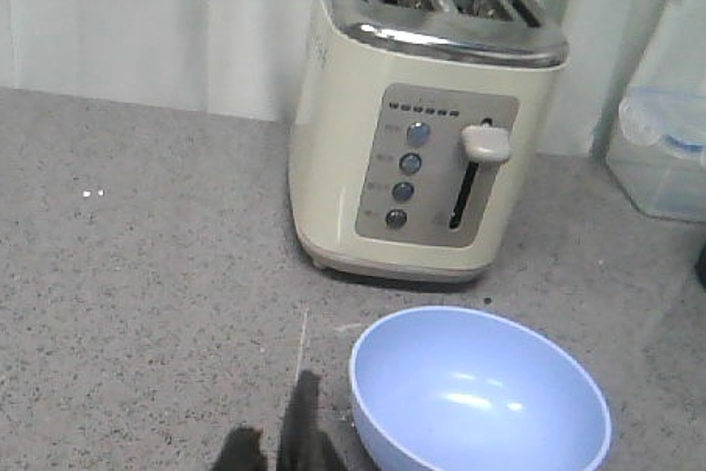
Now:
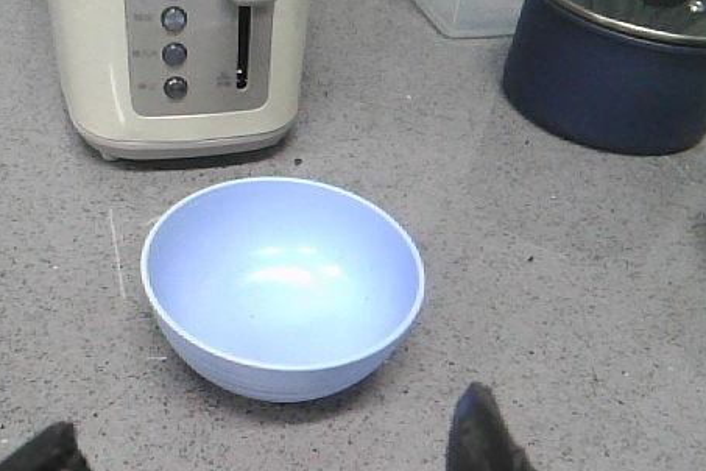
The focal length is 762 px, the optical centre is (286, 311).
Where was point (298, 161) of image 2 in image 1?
[488, 300]
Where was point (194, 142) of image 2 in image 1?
[399, 266]
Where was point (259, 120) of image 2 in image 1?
[461, 258]
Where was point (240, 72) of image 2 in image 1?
[455, 215]
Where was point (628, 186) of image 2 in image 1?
out of view
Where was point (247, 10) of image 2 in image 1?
[475, 166]
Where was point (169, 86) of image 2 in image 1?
[390, 216]
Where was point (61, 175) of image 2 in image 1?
[277, 273]
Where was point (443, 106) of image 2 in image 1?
[634, 277]
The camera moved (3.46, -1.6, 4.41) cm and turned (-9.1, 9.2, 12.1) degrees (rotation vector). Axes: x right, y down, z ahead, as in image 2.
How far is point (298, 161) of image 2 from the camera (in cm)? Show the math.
Match in image 1: (488, 300)
Lens distortion: small
With the camera's turn undone = (488, 300) rotated by (9.1, -9.2, -12.1) degrees = (345, 151)
Parallax in x = 345 - 298 = 47 px
Pixels from centre = 345 - 286 = 59 px
Depth = (focal length * move right - pixels from centre * move ahead) / parallax = (762 * 3.46 - 59 * 4.41) / 47 = (2636.52 - 260.19) / 47 = 2376.33 / 47 = 50.6 cm
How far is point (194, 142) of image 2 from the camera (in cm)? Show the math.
Match in image 1: (399, 266)
Lens distortion: small
With the camera's turn undone = (399, 266) rotated by (9.1, -9.2, -12.1) degrees = (253, 134)
Parallax in x = 253 - 194 = 59 px
Pixels from centre = 253 - 286 = -33 px
Depth = (focal length * move right - pixels from centre * move ahead) / parallax = (762 * 3.46 - (-33) * 4.41) / 59 = (2636.52 - (-145.53)) / 59 = 2782.05 / 59 = 47.2 cm
